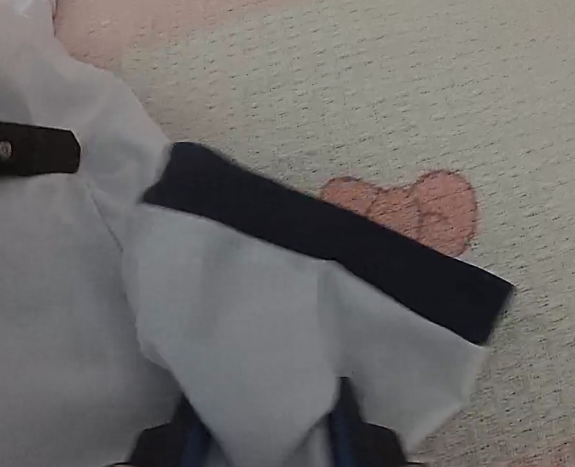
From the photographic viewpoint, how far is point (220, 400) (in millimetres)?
105

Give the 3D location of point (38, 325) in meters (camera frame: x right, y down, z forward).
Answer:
(-0.071, 0.025, 0.112)

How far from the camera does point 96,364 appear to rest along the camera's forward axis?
0.114m

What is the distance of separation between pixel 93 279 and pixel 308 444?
78mm

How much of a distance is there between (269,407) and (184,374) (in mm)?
23

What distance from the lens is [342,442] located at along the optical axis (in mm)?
94

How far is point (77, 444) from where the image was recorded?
104 millimetres

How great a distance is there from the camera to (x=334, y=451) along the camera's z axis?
96 millimetres

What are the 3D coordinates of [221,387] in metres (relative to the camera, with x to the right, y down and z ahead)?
(-0.016, 0.038, 0.106)

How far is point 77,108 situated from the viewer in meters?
0.148

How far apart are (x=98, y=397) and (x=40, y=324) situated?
27 millimetres

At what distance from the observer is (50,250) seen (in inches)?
4.75

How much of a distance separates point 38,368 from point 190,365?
45 millimetres

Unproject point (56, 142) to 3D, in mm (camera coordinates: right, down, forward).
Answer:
(-75, -31, 131)

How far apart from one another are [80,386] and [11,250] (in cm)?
4.5

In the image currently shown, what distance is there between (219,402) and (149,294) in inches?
1.36

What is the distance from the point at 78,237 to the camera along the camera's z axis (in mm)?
126

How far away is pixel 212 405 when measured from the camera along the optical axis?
0.104 m
